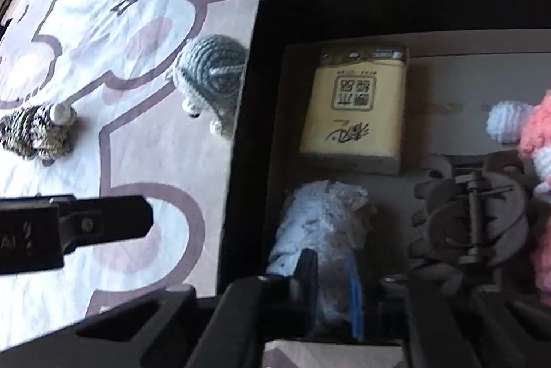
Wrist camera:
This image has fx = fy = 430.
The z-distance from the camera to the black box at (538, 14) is 215 mm.
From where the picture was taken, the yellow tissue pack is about 224 mm away.
